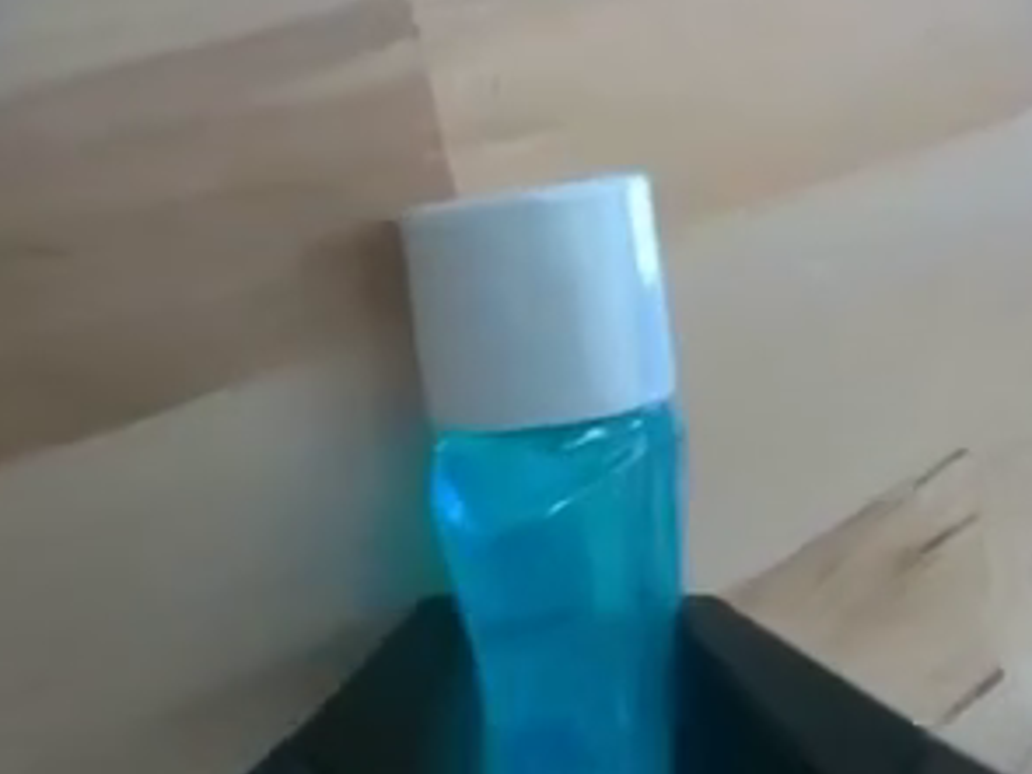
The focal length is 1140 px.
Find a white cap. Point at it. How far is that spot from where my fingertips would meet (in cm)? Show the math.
Where the fingertips would meet: at (577, 612), depth ≈ 11.0 cm
White cap: at (543, 306), depth ≈ 8.0 cm
Ahead = object depth - fingertip depth = 8.0 - 11.0 = -3.0 cm
Right of the fingertips ≈ -0.5 cm
Down from the fingertips ≈ -2.7 cm
Straight-line distance = √(ahead² + right² + down²) = √((-3.0)² + (-0.5)² + (-2.7)²) = 4.1 cm
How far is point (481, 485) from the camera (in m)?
0.082
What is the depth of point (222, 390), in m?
0.080
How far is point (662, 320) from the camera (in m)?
0.087
